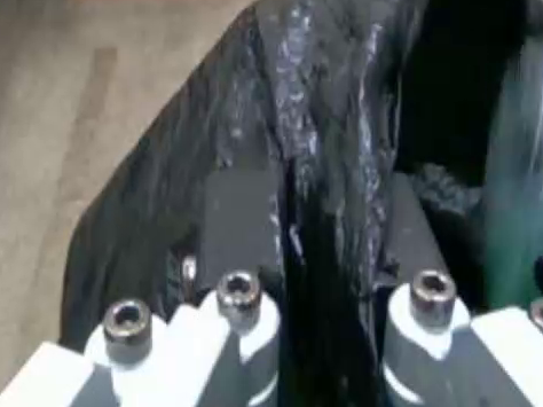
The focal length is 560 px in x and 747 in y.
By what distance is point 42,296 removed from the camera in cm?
63.5

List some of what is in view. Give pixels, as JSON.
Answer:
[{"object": "black bag", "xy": [340, 131]}]

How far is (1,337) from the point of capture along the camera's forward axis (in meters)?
0.60

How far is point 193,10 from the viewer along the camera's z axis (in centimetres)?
109.9

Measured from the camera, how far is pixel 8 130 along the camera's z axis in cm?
83.4

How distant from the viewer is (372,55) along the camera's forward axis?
0.13m
